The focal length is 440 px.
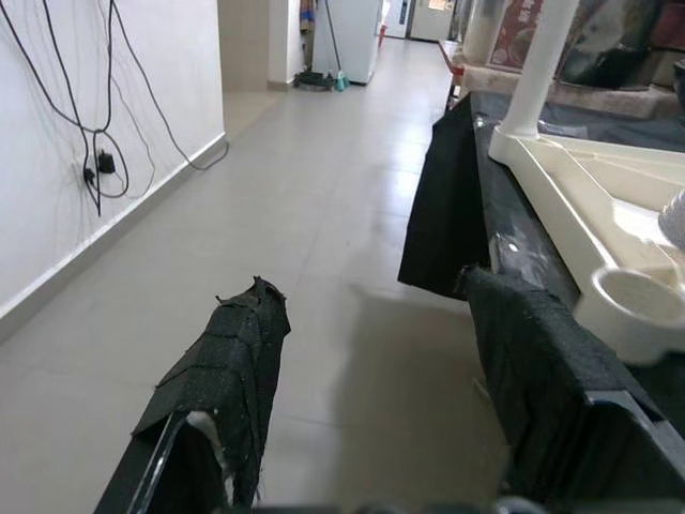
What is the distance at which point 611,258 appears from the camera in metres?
0.315

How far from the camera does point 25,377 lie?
1.004 m

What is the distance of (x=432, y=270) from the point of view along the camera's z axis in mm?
1090

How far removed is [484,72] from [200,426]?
1.231 m

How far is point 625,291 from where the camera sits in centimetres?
27.7

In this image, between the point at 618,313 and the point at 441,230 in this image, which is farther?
the point at 441,230

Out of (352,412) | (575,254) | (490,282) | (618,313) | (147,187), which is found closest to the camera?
(490,282)

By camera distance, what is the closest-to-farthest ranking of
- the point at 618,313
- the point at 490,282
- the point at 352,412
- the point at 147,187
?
the point at 490,282 < the point at 618,313 < the point at 352,412 < the point at 147,187

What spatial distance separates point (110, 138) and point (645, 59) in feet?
4.959

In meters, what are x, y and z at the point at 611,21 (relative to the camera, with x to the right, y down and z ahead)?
(0.641, -0.571, 1.036)

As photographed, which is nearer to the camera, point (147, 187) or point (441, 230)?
point (441, 230)

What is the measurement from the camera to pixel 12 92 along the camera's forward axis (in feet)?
3.218

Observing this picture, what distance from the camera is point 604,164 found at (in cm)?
47.6

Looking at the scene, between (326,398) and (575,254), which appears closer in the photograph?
(575,254)

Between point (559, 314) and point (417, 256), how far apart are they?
104.6cm

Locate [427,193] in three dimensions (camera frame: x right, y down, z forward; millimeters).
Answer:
(191, -152, 1013)

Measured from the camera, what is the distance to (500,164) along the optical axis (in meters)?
0.547

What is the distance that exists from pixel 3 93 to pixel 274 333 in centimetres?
121.4

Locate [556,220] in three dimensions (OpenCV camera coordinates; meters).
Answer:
(0.193, -0.035, 0.396)

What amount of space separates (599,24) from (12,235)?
1.519m

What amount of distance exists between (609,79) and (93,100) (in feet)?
4.573

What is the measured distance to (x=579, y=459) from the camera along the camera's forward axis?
0.065 metres

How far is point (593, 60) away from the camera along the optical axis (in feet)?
3.504
